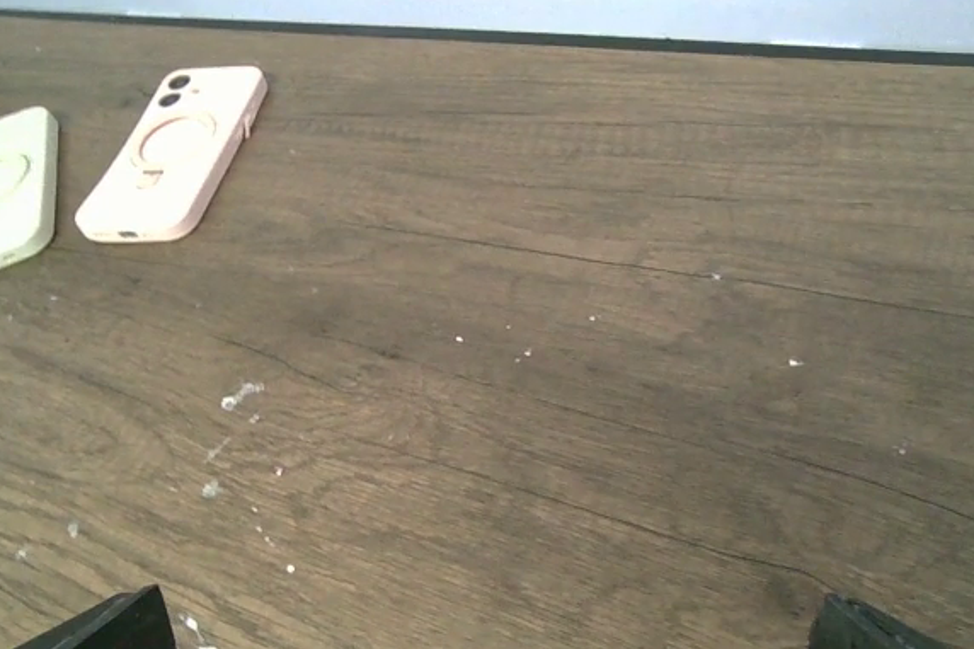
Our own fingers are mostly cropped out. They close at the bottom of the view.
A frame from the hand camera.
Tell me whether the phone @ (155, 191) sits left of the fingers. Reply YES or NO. YES
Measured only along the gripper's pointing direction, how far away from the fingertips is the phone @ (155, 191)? 327 millimeters
